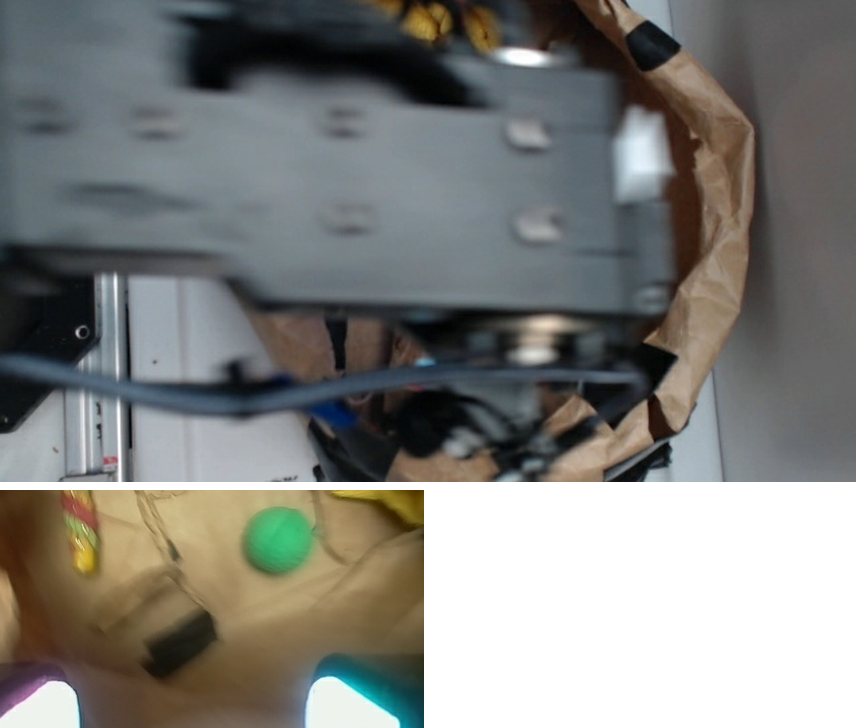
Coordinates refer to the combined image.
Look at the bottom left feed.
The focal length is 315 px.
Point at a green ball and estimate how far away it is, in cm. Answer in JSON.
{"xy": [278, 539], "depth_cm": 17.7}
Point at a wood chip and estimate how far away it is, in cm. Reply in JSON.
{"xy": [131, 603], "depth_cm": 18.6}
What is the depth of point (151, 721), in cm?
21.8
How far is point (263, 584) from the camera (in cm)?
21.5
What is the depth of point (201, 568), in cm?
21.2
